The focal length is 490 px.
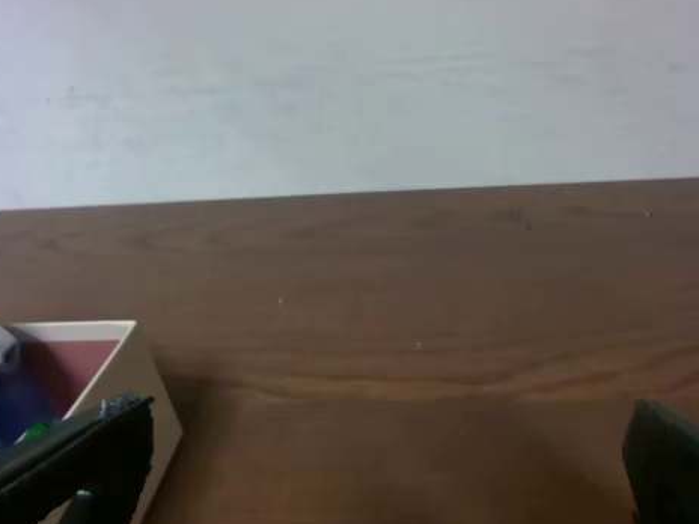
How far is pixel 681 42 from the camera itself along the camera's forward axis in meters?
0.486

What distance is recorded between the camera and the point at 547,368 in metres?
0.327

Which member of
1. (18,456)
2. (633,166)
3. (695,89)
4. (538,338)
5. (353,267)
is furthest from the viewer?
(633,166)

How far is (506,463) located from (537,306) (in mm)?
153

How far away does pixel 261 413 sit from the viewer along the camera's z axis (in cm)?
32.5

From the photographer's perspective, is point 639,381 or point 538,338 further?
point 538,338

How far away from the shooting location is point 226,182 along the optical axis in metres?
0.638

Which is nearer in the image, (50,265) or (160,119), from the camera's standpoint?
(50,265)

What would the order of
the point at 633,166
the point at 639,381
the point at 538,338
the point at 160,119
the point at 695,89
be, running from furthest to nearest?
the point at 160,119, the point at 633,166, the point at 695,89, the point at 538,338, the point at 639,381

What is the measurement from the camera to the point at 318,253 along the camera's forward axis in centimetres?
49.7

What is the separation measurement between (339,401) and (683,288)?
0.295 m

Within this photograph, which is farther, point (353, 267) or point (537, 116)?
point (537, 116)

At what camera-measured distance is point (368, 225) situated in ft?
1.766

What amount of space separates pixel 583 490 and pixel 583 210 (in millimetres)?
346

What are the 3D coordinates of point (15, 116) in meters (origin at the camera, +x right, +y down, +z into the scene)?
(-0.412, -0.180, 0.629)

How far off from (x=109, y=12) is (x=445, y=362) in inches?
20.44

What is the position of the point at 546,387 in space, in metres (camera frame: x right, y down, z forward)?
(0.129, 0.082, 0.312)

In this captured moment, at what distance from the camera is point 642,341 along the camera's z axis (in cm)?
33.7

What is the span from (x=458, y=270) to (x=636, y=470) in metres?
0.361

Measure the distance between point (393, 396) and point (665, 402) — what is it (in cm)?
16.9

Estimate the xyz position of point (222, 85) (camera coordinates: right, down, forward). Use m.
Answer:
(-0.146, -0.205, 0.573)

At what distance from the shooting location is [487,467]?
26.8 cm

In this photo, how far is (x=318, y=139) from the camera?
591 millimetres
